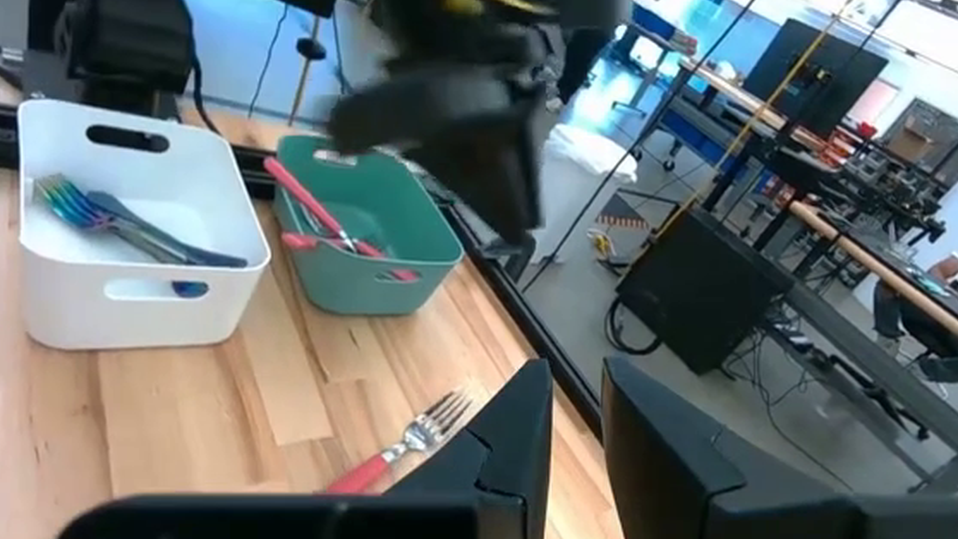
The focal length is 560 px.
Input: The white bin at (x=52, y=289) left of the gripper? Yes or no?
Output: yes
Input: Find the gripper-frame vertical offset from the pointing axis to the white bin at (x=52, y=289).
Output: down: 0.061 m
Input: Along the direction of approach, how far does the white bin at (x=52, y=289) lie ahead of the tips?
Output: 0.204 m
